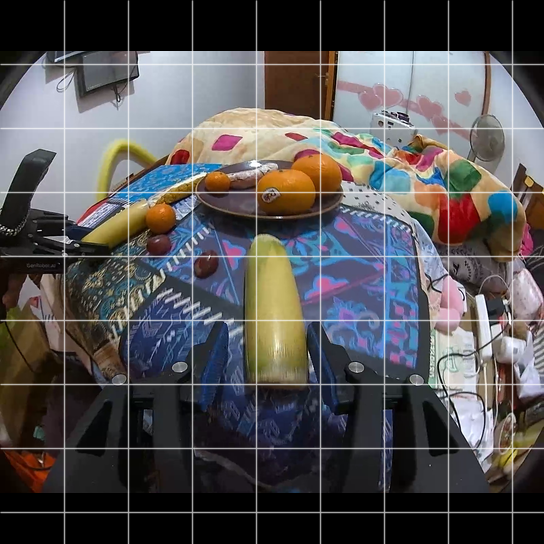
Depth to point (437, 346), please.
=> approximately 11.1 inches
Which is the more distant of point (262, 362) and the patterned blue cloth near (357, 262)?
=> the patterned blue cloth near (357, 262)
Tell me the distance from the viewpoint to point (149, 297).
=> approximately 6.2 inches
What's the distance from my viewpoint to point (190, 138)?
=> approximately 24.8 inches
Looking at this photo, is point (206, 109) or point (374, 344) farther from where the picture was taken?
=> point (206, 109)
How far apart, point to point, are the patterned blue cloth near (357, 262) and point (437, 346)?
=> approximately 11.6 inches
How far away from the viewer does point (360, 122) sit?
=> approximately 54.3 inches
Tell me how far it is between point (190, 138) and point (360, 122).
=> approximately 63.6 inches
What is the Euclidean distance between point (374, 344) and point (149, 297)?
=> approximately 7.1 inches
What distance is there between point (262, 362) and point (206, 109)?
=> approximately 81.8 inches
